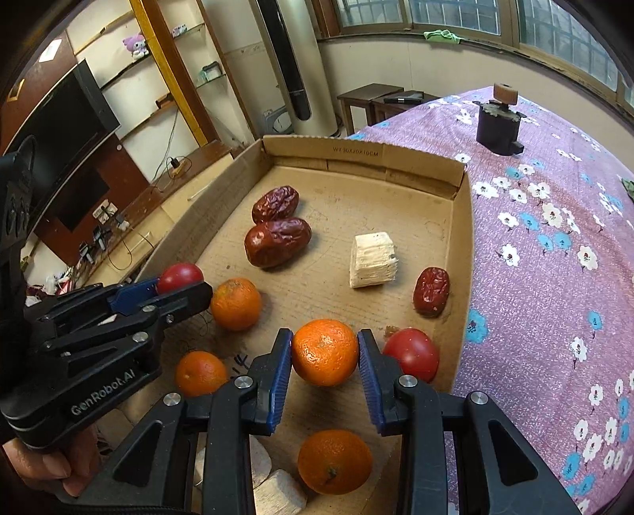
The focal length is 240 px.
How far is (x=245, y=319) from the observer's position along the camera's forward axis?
0.452 feet

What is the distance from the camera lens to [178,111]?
1.263m

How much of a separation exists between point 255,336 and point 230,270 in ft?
0.198

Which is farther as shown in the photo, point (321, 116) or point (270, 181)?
point (321, 116)

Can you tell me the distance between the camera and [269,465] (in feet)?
0.319

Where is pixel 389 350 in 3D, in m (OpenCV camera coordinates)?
(0.033, 0.039, 0.117)

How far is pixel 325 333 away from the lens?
0.359ft

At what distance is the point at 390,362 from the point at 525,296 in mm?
130

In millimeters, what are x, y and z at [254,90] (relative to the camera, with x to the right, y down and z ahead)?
(-541, -1434, 1461)

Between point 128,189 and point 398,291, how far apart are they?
2049mm

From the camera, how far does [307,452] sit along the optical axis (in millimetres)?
91

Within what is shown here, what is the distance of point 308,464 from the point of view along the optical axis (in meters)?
0.085

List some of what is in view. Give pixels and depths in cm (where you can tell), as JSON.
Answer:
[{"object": "small date", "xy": [432, 291], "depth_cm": 13.3}, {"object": "pale sugarcane chunk", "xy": [375, 260], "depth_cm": 13.6}, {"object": "purple flowered cloth", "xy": [555, 258]}]

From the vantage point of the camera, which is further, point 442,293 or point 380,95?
point 380,95

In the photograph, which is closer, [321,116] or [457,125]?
[457,125]

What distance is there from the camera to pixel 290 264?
0.175m

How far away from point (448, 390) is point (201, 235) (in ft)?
0.690

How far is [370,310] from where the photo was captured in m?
0.150
